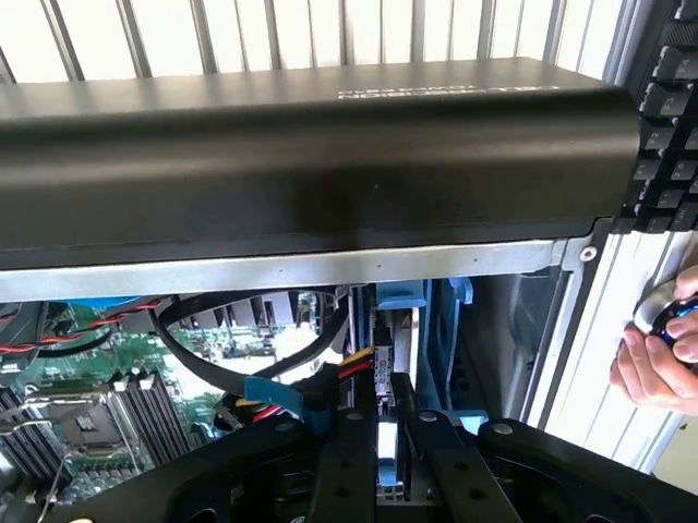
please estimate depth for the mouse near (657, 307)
About 35.0 centimetres.
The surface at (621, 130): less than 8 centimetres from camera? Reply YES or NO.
NO.
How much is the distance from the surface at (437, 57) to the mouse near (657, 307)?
About 27.4 centimetres.
